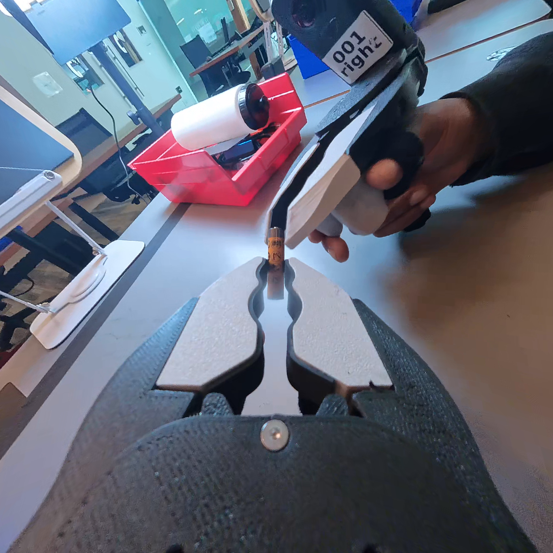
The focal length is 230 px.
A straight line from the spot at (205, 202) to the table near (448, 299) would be 40.9 cm long.
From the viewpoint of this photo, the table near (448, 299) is 17.2 cm away.
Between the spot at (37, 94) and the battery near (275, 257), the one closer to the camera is the battery near (275, 257).
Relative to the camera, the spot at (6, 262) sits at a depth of 121.7 cm.
